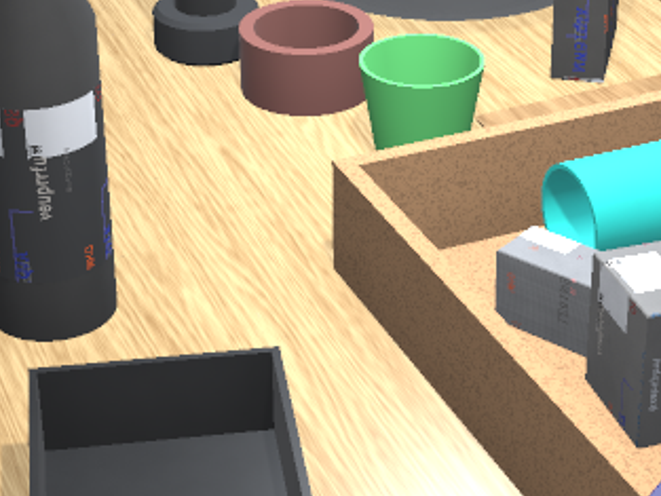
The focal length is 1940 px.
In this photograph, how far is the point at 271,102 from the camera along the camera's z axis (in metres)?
1.37

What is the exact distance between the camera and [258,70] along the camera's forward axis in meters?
1.36

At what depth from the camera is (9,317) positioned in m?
1.12

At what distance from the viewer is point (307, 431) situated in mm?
1046

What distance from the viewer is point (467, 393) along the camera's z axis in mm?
1033

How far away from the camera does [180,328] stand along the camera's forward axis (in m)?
1.14

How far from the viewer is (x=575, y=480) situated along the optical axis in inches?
36.70

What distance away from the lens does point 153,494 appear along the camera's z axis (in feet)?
3.27
